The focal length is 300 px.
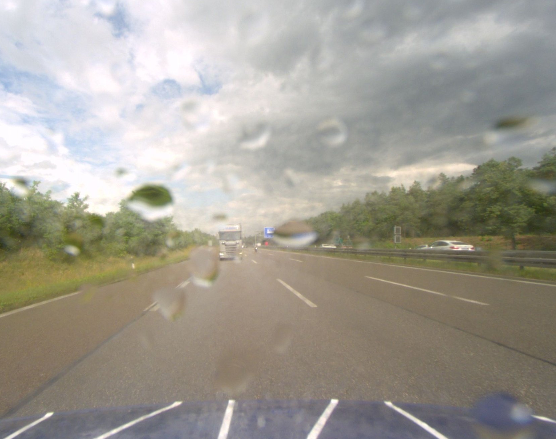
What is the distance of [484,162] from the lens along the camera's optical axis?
84.1 m

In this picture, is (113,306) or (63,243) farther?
(63,243)

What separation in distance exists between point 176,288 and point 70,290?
400 centimetres

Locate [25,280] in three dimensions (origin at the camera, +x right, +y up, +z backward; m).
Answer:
(-13.62, -3.20, -14.25)

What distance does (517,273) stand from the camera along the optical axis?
1305 cm

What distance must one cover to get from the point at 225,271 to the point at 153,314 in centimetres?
1131

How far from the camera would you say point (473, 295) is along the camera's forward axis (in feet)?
30.7

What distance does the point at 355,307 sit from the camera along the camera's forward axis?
25.5 feet

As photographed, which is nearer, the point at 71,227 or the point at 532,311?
the point at 532,311

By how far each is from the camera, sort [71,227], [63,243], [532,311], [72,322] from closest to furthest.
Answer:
1. [72,322]
2. [532,311]
3. [63,243]
4. [71,227]

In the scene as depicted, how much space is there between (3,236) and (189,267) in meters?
12.0

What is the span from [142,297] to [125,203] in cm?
3366

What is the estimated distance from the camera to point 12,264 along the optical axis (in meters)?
15.5

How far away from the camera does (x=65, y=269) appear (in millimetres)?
19378

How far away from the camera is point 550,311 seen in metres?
7.35

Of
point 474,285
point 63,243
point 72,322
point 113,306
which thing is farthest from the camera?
point 63,243

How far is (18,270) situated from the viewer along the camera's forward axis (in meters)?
15.5

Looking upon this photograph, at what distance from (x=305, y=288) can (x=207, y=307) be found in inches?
163

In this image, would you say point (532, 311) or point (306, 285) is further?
point (306, 285)

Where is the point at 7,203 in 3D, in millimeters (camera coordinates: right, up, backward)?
(-18072, 1122, -17905)

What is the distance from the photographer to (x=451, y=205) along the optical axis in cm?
8858

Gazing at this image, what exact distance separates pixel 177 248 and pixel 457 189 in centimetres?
7070

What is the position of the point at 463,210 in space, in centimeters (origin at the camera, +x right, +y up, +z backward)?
(4600, 174, -8642)
